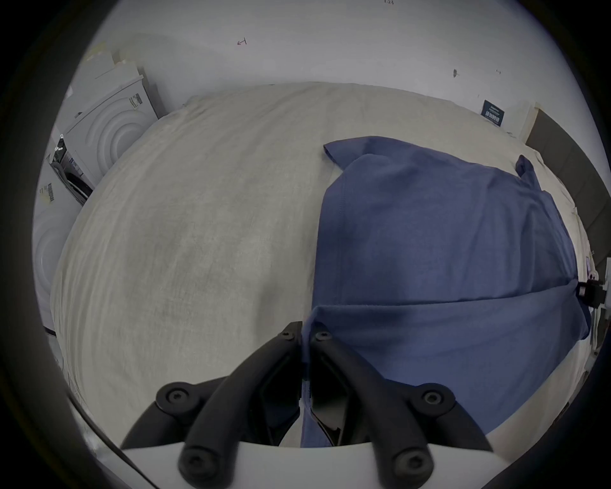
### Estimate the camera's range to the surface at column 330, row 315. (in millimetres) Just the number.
109

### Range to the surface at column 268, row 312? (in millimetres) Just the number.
119

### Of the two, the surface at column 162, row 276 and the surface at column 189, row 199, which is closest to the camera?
surface at column 162, row 276

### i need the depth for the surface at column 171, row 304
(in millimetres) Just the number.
123

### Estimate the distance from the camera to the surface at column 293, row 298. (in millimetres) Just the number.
123

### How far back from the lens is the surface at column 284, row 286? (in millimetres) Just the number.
128

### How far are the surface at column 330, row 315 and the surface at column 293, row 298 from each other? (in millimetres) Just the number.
29

